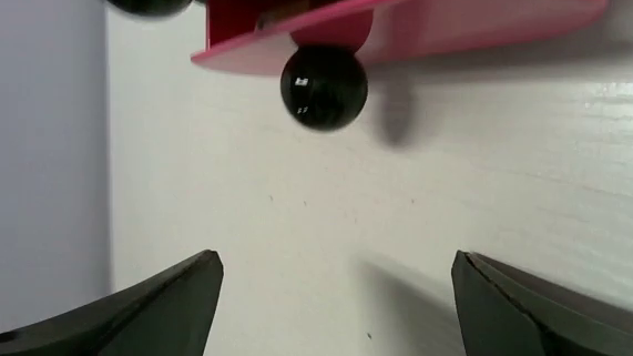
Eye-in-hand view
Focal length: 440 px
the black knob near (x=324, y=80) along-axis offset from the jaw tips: 40 millimeters
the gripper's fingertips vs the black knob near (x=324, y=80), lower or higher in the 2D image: lower
